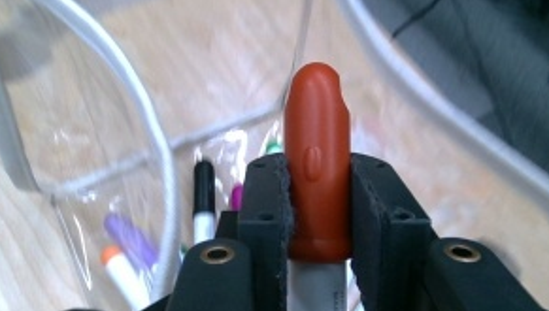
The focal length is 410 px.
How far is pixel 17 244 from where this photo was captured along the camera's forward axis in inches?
10.96

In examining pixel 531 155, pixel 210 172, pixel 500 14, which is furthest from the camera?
pixel 500 14

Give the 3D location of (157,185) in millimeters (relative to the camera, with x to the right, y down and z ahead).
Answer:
(-89, 23, 315)

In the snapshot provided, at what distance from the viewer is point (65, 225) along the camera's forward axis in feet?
0.948

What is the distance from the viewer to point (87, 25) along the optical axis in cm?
12.5

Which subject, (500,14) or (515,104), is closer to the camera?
(515,104)

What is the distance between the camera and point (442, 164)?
370mm

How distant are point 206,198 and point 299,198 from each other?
0.208 metres

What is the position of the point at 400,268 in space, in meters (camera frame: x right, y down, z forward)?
(0.023, 0.020, 0.073)

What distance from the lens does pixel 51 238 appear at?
284mm

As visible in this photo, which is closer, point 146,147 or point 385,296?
point 385,296

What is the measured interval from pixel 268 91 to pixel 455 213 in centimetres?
19.6

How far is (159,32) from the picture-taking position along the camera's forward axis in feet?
1.265

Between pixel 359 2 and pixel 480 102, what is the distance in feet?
4.433

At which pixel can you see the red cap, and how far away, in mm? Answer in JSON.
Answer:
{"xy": [314, 159], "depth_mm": 100}

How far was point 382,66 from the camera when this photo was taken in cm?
13.9

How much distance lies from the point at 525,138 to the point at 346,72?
114.4 cm

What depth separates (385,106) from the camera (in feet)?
1.282

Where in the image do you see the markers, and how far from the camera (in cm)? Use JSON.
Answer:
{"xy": [121, 259], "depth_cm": 28.3}
